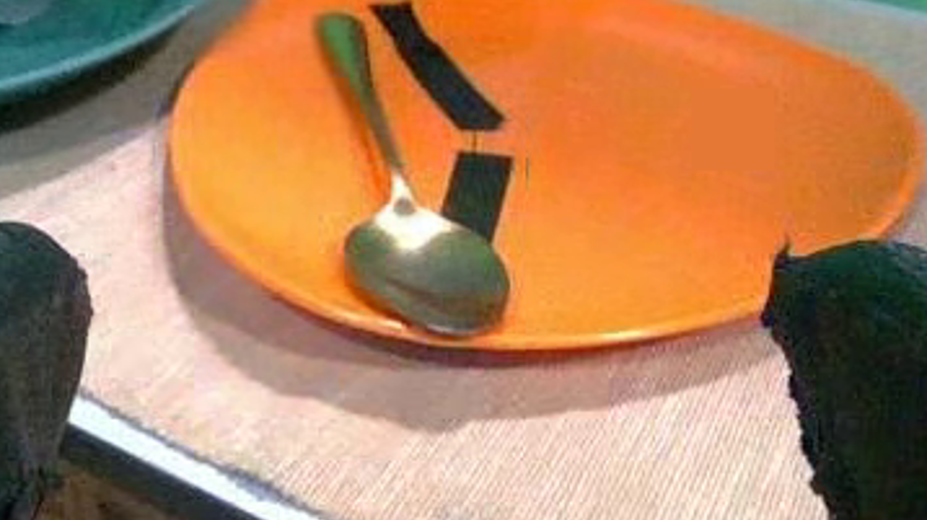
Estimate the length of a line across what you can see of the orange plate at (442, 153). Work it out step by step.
Actual size ≈ 20.7 cm
Endpoints: (166, 125), (913, 203)
Size in pixels = √((913 − 166)² + (203 − 125)²) = 751 px
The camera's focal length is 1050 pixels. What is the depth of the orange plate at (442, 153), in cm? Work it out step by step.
Distance from the camera = focal length × actual size ÷ size in pixels = 1050 × 20.7 ÷ 751 = 28.9 cm
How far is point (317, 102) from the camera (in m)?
0.338
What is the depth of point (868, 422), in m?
0.084
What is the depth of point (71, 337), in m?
0.098
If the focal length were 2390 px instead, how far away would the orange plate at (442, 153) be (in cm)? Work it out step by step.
Distance from the camera = focal length × actual size ÷ size in pixels = 2390 × 20.7 ÷ 751 = 65.9 cm
